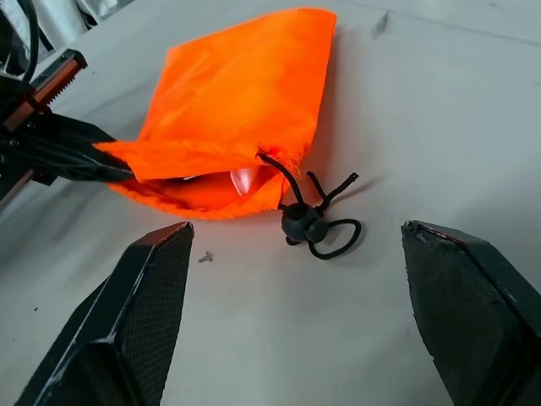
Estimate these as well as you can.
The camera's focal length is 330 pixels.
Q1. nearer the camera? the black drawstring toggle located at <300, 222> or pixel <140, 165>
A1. the black drawstring toggle located at <300, 222>

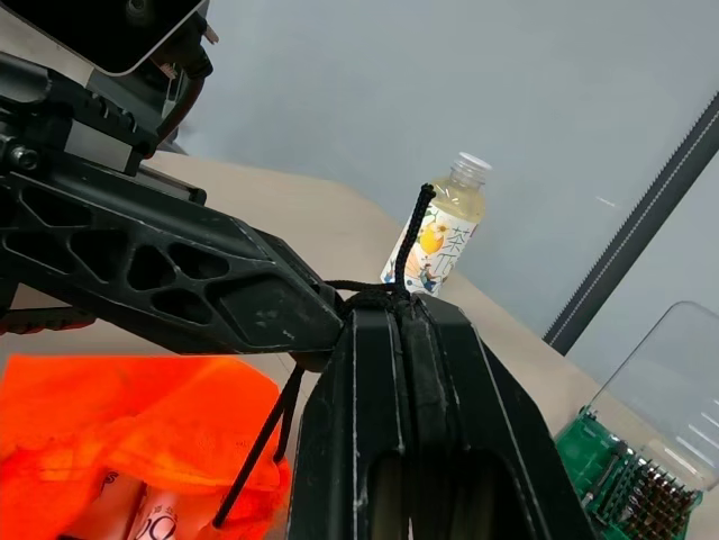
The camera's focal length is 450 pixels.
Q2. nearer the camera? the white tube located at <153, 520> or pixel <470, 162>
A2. the white tube located at <153, 520>

